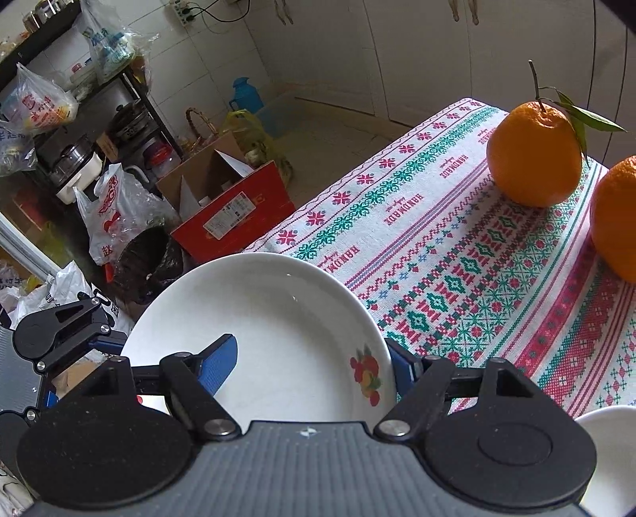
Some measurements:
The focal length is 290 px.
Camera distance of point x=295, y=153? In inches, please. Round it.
52

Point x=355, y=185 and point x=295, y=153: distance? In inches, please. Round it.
47

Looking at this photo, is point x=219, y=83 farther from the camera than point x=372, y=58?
Yes

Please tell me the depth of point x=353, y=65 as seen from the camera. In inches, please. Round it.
38

